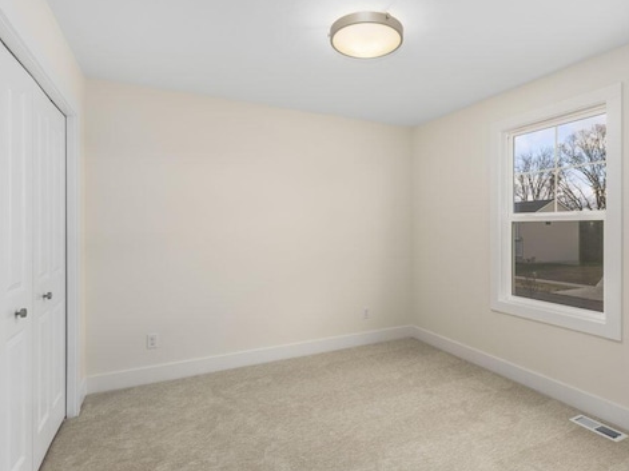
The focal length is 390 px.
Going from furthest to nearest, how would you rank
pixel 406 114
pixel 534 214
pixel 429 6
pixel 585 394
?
pixel 406 114 > pixel 534 214 > pixel 585 394 > pixel 429 6

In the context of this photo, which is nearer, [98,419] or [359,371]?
[98,419]

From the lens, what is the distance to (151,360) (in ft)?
11.5

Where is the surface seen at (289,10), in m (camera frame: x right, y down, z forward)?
(-0.13, -1.26, 2.19)

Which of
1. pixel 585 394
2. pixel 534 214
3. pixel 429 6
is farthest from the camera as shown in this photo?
pixel 534 214

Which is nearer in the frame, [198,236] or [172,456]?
[172,456]

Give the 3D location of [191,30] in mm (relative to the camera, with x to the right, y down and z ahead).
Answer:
(-743, -1267, 2469)

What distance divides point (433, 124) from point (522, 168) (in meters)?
1.26

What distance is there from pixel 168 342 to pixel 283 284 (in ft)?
3.76

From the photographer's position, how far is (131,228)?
3.43 meters

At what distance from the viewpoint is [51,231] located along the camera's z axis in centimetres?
256

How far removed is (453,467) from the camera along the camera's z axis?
2.10 meters

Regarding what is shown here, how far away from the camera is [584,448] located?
2170 mm

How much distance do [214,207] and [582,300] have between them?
322 cm

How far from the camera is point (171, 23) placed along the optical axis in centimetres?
241

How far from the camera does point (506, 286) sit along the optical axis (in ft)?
11.1

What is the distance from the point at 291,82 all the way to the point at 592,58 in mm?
2262

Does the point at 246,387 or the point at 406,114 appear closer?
the point at 246,387

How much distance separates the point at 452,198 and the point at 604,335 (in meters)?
1.90

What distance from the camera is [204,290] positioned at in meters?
3.68

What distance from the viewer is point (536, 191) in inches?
124

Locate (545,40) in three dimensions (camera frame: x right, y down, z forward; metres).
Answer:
(1.51, -1.27, 2.37)

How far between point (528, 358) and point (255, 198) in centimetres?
286
